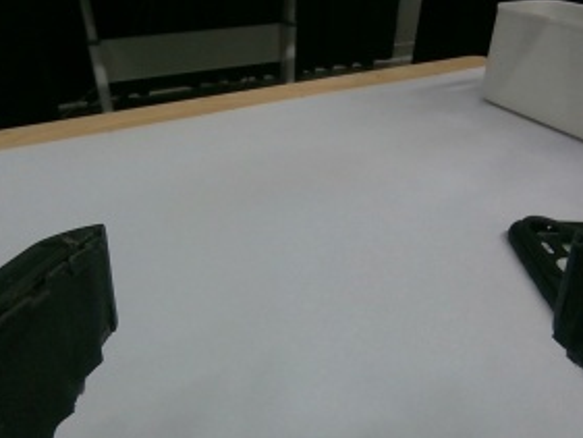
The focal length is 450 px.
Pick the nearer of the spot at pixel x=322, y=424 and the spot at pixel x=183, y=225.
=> The spot at pixel x=322, y=424.
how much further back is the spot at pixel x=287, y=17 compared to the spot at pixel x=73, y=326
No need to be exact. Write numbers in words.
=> One hundred seventy-three centimetres.
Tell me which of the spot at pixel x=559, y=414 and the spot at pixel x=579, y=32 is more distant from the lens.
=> The spot at pixel x=579, y=32.
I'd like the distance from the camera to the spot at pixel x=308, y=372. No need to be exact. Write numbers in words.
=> Twenty centimetres.
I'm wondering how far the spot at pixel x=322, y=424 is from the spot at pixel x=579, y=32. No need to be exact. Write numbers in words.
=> Forty centimetres.
